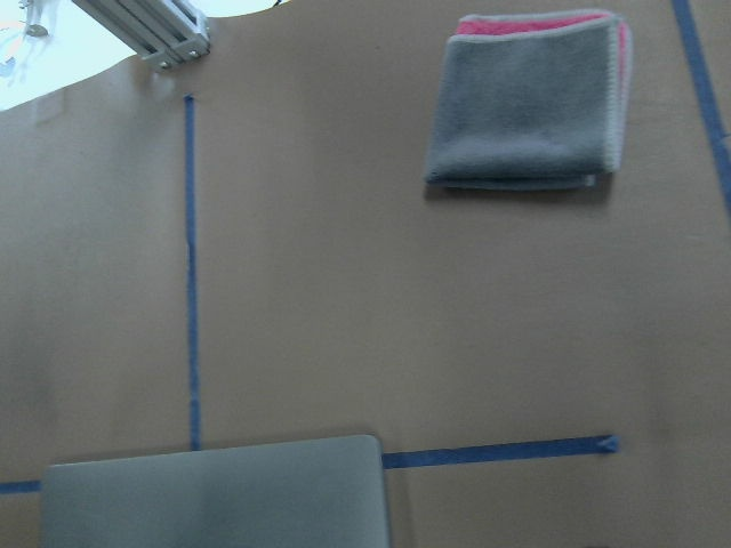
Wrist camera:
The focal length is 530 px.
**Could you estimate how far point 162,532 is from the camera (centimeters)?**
40.3 centimeters.

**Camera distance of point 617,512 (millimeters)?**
313 millimeters.

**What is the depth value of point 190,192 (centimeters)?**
Its depth is about 47.4 centimeters.

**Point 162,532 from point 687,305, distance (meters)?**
Approximately 0.403 meters.

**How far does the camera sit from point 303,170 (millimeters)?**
I'd say 438 millimeters.

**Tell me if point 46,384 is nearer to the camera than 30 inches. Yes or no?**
yes

